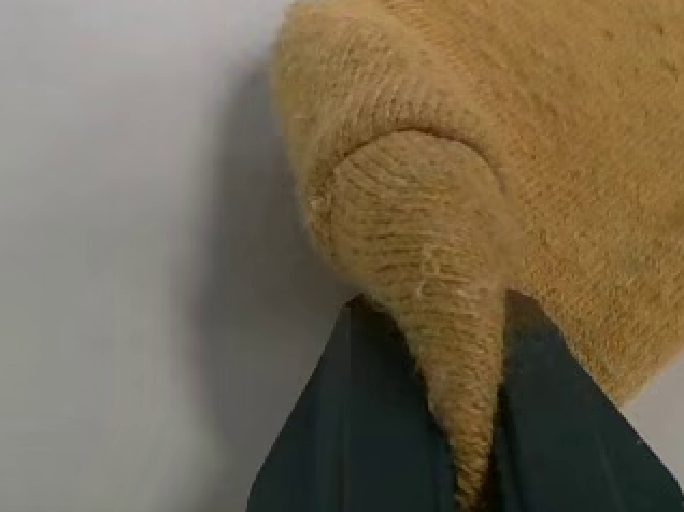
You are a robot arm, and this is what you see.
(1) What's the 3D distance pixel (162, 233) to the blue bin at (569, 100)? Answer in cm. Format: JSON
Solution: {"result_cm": null}
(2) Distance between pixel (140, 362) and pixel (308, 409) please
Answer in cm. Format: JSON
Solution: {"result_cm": 4.4}
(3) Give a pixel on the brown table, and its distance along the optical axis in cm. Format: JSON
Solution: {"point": null, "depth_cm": null}
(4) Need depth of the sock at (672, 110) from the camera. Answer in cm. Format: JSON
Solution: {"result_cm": 13.0}
